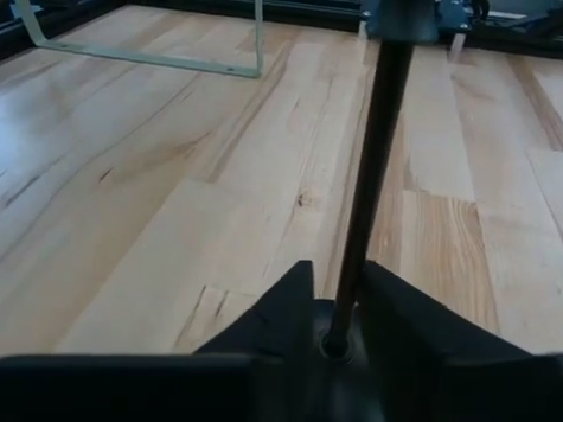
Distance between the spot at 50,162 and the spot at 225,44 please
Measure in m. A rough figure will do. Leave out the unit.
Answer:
0.24
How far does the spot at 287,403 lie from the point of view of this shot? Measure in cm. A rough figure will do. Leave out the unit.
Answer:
6
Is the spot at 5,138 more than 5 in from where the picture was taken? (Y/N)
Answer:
Y
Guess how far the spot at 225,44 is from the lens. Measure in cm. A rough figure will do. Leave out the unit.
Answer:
42
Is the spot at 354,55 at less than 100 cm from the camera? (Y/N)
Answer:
Y
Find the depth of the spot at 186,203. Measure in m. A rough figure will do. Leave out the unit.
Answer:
0.22
